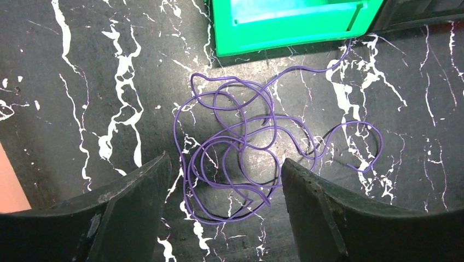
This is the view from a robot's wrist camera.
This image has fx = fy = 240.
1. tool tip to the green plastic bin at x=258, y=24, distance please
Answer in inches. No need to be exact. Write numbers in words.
Four inches.
